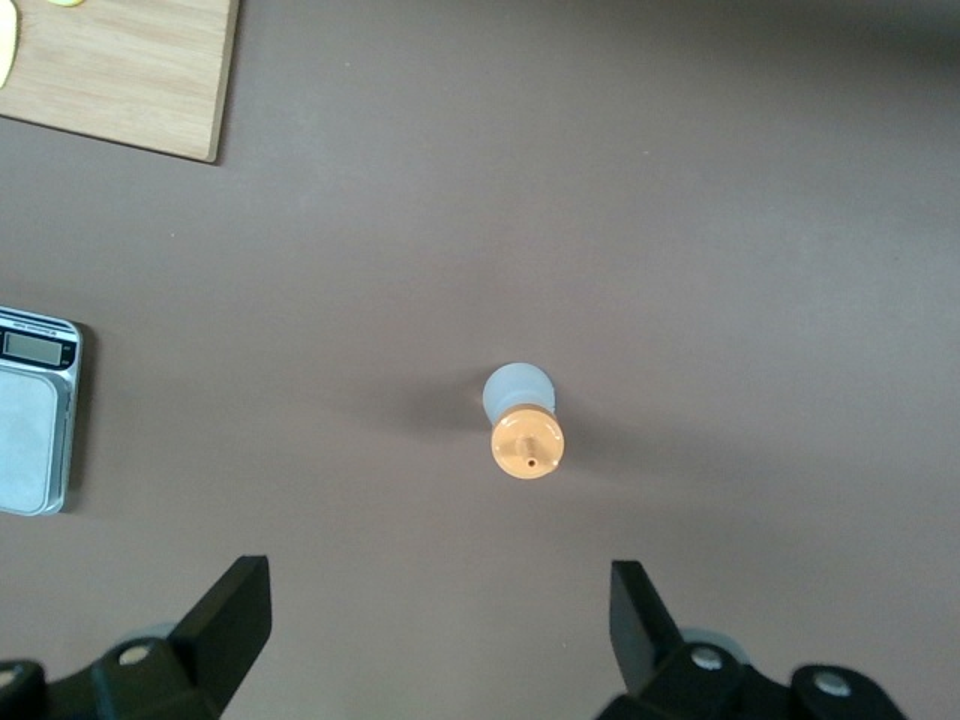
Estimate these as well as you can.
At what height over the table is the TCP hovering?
418 mm

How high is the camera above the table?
570 mm

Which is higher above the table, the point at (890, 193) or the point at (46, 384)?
The point at (46, 384)

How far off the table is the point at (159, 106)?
15 mm

